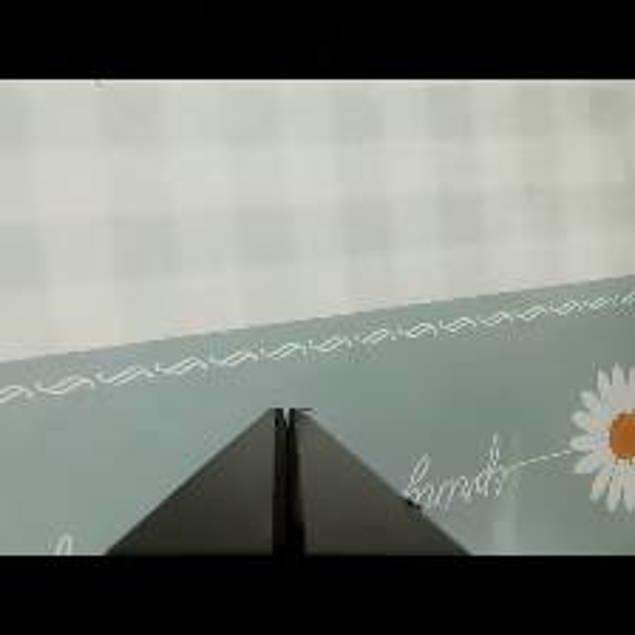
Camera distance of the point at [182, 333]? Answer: About 16.6 in.
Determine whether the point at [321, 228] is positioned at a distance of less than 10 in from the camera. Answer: Nope.
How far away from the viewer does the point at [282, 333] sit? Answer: About 17.6 in.
